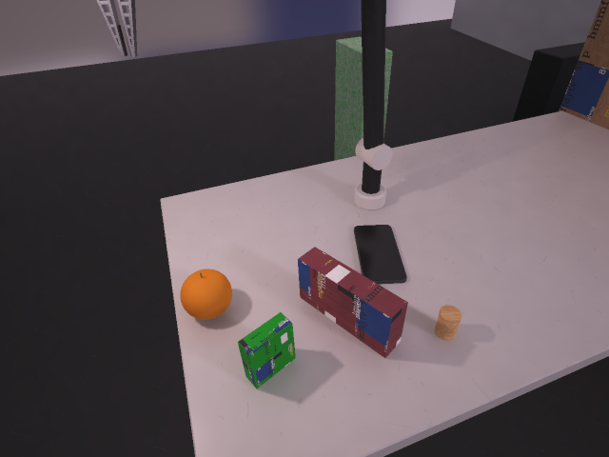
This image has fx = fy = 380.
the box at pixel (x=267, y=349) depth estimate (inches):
19.6
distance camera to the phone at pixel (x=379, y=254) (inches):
28.2
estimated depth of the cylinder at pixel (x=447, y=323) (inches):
21.7
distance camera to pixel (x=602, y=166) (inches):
37.4
